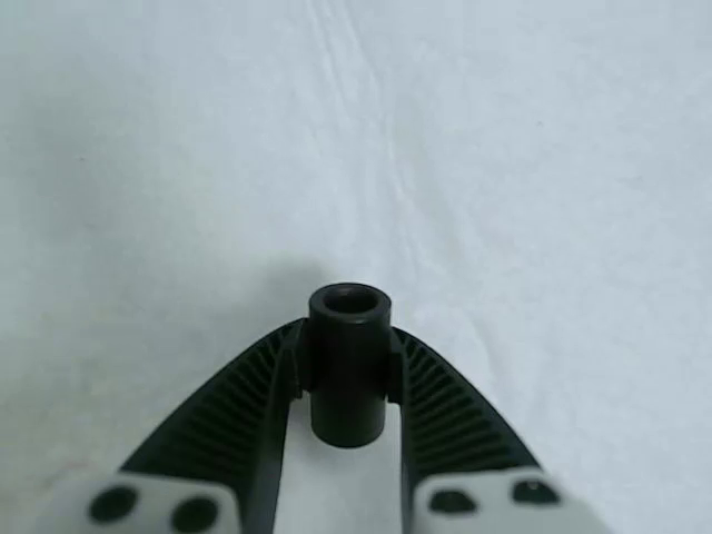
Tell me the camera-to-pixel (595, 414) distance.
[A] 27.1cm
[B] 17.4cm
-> [B] 17.4cm
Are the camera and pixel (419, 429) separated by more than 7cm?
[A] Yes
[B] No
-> [A] Yes
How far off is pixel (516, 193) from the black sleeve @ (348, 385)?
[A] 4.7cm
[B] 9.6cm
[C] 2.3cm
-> [B] 9.6cm
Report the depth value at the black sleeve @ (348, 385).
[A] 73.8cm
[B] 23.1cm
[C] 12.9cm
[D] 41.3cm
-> [C] 12.9cm
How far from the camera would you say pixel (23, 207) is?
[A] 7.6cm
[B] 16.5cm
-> [B] 16.5cm
